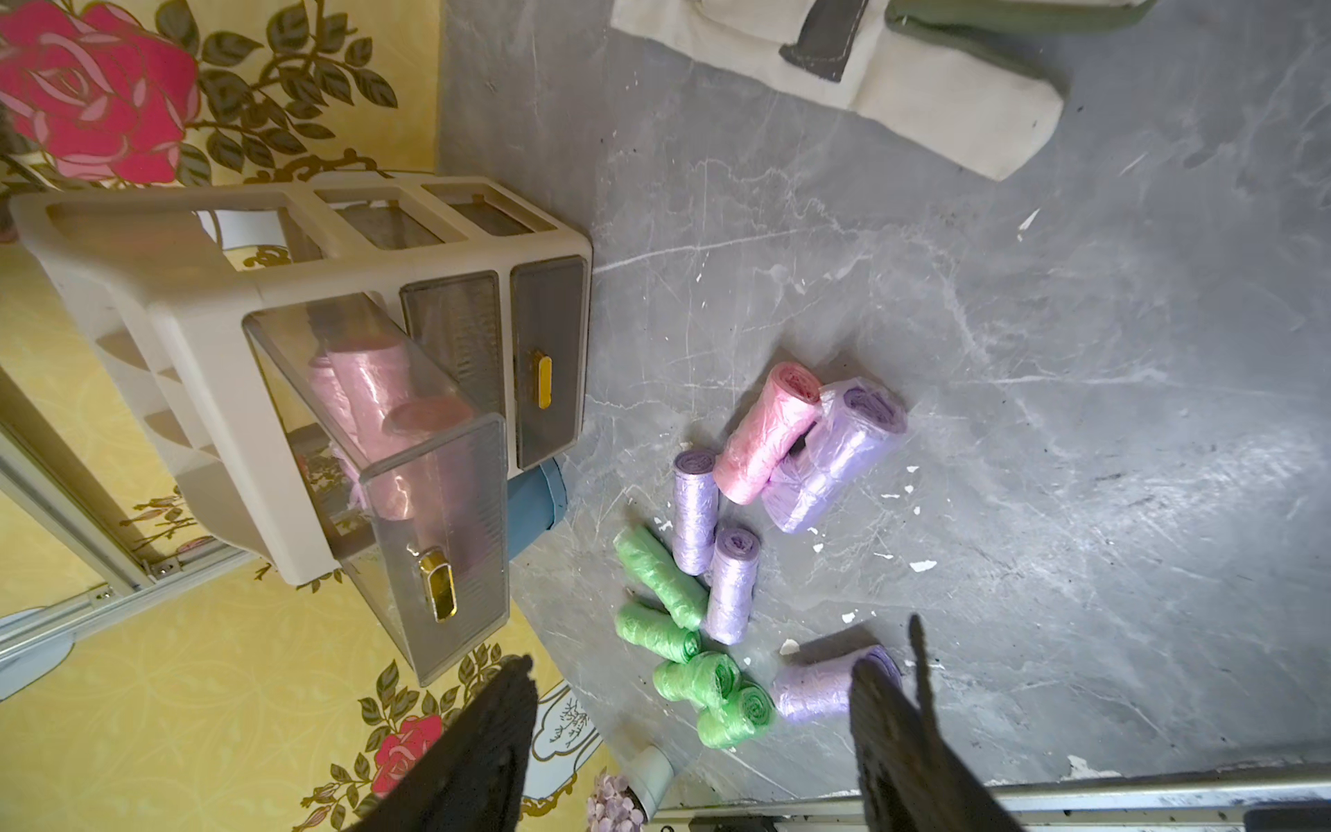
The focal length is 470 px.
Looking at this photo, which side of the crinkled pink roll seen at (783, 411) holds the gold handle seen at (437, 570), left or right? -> left
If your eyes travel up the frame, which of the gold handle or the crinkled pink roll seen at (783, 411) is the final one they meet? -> the crinkled pink roll
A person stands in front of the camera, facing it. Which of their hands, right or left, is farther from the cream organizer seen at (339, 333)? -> left
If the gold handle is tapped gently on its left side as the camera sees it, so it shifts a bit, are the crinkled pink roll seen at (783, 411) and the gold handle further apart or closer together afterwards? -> closer together
